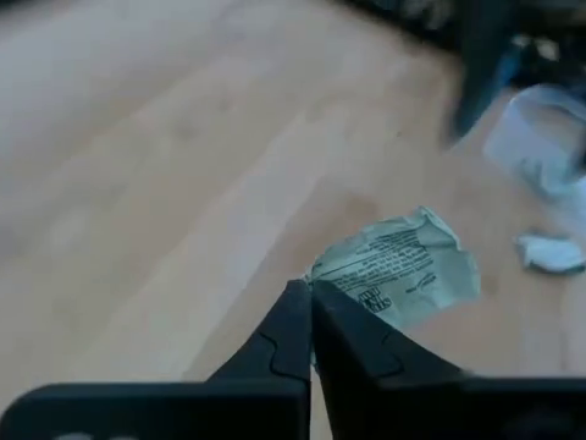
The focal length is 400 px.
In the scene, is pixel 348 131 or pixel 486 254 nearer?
pixel 486 254

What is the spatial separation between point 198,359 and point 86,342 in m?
0.055

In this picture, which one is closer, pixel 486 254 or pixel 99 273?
pixel 99 273

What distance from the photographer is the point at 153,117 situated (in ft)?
0.958

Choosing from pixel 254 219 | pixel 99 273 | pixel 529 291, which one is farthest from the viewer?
pixel 529 291

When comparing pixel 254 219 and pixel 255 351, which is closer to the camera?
pixel 255 351

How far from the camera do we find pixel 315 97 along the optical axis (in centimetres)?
36.1

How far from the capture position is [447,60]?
47.3cm

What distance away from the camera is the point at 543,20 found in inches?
6.96

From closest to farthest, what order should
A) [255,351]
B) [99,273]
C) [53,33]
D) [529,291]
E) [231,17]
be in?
[255,351] < [99,273] < [529,291] < [53,33] < [231,17]

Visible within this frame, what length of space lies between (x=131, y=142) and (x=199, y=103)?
70mm

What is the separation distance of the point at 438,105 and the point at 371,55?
9.3 centimetres

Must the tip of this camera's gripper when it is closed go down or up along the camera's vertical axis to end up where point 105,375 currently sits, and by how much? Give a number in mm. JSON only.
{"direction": "down", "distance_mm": 53}

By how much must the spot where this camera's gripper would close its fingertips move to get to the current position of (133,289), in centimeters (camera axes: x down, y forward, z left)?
(1.7, 9.8, 9.0)

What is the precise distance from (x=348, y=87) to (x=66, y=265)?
0.293m

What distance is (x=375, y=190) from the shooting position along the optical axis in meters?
0.303

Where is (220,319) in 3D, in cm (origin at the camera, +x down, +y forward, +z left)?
(5.4, 21.1, 3.9)

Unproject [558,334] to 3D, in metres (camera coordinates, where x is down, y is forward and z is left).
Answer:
(0.074, 0.263, -0.171)

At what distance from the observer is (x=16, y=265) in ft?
0.654

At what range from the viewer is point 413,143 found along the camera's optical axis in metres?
0.353

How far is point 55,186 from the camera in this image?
23.5 centimetres

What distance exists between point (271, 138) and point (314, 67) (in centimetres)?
12.3

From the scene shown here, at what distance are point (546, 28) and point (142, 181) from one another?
0.751ft

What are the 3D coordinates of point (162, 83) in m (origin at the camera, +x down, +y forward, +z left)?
(-0.112, 0.319, 0.107)

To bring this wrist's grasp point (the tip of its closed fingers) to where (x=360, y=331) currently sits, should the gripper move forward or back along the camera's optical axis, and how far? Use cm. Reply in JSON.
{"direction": "back", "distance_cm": 3.5}

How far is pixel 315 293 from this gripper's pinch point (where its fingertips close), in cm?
1.4

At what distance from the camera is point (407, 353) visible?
6.6 centimetres
